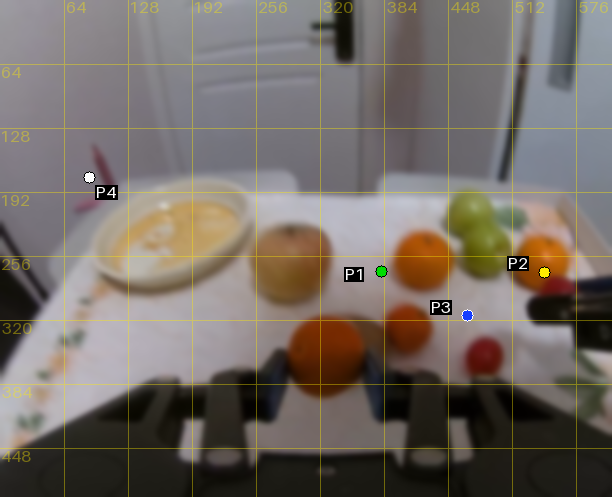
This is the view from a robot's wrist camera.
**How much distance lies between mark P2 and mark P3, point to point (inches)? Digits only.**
4

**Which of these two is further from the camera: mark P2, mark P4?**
mark P4

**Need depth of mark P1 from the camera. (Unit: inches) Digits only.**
13

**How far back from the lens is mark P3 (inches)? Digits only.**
11

